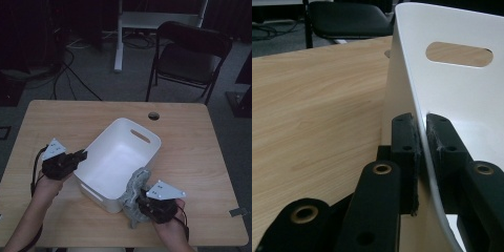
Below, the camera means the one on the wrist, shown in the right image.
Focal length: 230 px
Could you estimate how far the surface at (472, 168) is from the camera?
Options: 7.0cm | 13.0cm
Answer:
7.0cm
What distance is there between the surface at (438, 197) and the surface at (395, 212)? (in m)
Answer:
0.023m
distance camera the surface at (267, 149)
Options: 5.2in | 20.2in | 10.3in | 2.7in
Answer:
10.3in
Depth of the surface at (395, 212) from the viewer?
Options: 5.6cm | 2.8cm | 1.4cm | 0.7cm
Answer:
5.6cm
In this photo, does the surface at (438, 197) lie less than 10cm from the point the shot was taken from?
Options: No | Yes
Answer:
Yes
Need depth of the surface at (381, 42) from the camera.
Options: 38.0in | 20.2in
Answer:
20.2in
